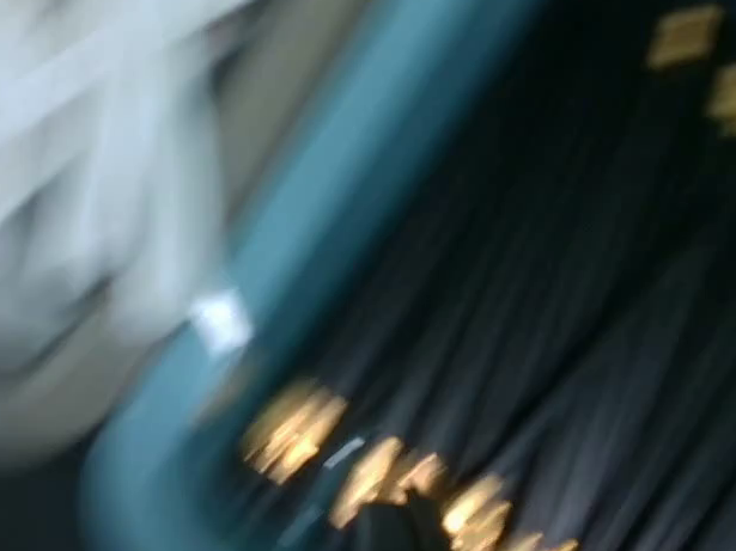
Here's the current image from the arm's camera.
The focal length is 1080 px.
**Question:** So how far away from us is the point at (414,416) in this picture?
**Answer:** approx. 32.9 centimetres

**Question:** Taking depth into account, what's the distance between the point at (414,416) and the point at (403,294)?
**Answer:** approx. 3.7 centimetres

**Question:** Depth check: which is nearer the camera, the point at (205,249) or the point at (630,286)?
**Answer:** the point at (205,249)

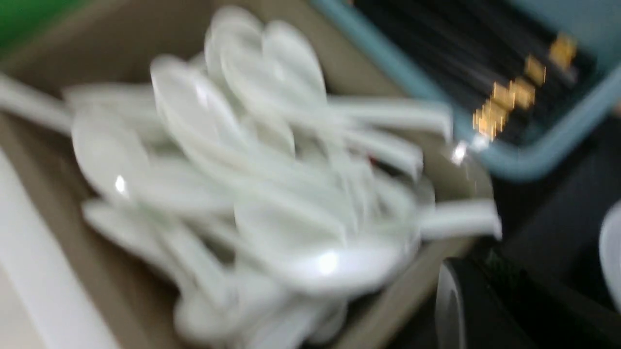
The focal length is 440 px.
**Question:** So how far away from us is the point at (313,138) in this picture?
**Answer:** approx. 33.8 centimetres

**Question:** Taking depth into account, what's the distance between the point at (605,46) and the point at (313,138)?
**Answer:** approx. 28.3 centimetres

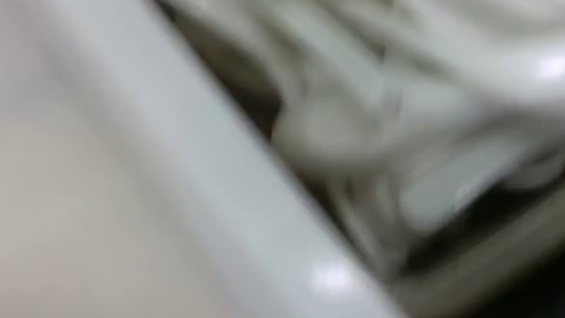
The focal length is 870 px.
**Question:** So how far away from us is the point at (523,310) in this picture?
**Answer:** approx. 34.7 centimetres

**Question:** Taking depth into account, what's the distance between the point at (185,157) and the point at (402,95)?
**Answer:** approx. 10.0 centimetres

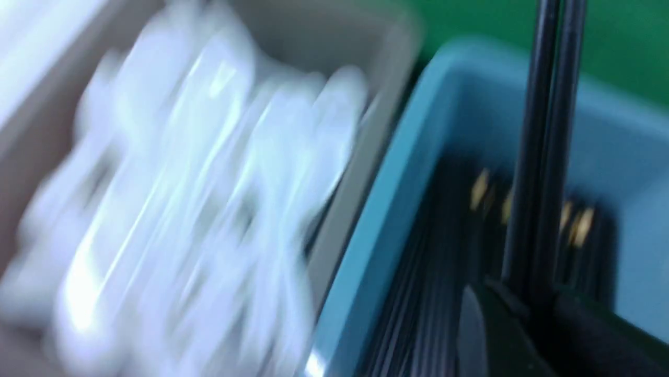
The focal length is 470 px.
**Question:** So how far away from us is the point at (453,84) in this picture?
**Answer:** approx. 37.0 centimetres

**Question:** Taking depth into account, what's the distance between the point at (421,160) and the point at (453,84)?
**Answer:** approx. 6.4 centimetres

